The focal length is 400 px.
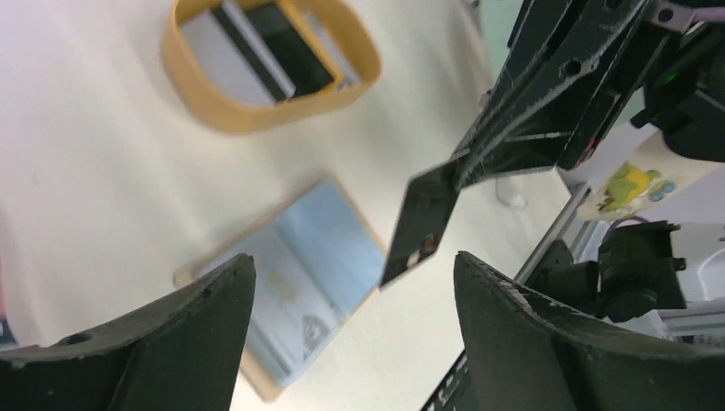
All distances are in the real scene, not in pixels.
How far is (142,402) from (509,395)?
7.7 centimetres

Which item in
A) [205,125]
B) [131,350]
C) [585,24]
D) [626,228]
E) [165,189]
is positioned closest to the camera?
[131,350]

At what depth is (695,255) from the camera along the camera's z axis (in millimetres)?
362

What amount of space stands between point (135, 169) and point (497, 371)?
0.813 feet

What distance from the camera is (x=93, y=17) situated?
271 mm

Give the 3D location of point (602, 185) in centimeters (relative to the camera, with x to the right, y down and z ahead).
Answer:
(25.3, -2.1, 41.7)

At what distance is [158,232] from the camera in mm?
250

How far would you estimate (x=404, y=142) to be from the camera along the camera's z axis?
17.01 inches

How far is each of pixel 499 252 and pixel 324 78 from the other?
0.946 feet

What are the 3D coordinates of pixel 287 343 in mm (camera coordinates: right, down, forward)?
(-50, 91, 260)

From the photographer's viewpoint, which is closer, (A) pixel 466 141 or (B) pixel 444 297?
(A) pixel 466 141

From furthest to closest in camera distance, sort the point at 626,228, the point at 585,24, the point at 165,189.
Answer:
the point at 626,228
the point at 165,189
the point at 585,24

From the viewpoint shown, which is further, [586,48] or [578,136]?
[578,136]

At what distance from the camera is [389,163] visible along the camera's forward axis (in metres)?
0.407

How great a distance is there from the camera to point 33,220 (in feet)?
0.698

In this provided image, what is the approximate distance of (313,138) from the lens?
0.355 meters

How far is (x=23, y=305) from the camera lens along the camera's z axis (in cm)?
19.8

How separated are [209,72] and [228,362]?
0.804 feet

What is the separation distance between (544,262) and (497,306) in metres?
0.461

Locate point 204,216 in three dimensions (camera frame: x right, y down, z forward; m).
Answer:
(-0.109, 0.007, 0.272)

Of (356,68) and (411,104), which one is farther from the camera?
(411,104)

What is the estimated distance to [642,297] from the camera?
1.250ft

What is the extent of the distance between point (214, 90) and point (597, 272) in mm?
427
